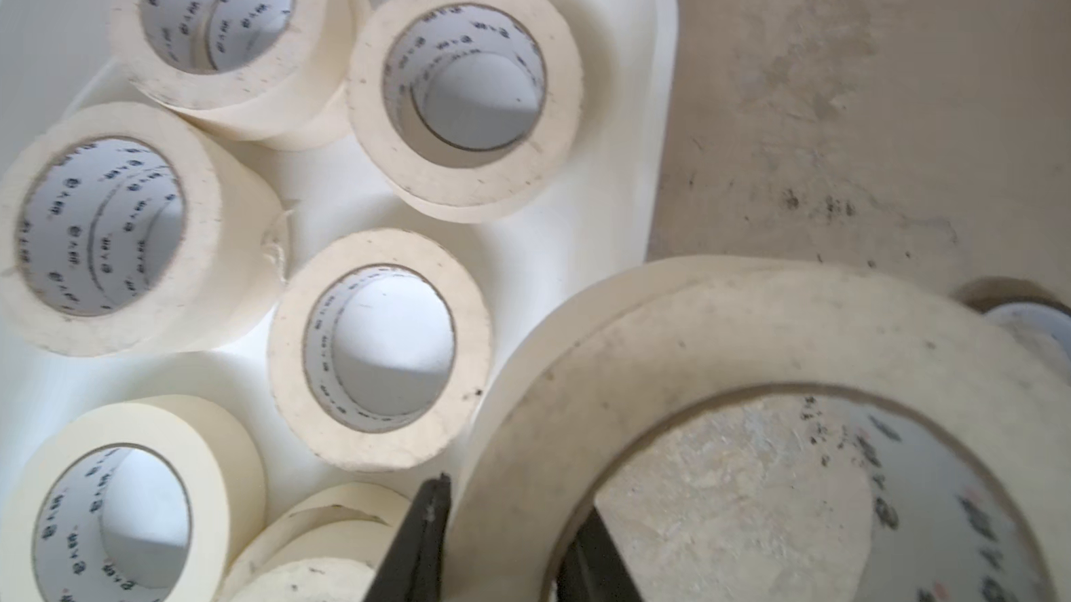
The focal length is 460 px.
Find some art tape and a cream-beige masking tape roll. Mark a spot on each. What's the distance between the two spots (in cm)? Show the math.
Art tape: at (377, 384), depth: about 27.0 cm
Cream-beige masking tape roll: at (137, 234), depth: about 28.1 cm
Offset across the image: about 17.2 cm
Depth offset = 28.1 - 27.0 = 1.1 cm
Distance = sqrt(offset across the image^2 + depth offset^2) = sqrt(17.2^2 + 1.1^2) = 17.2 cm
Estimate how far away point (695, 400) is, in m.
0.07
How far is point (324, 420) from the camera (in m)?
0.23
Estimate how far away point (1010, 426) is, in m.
0.07
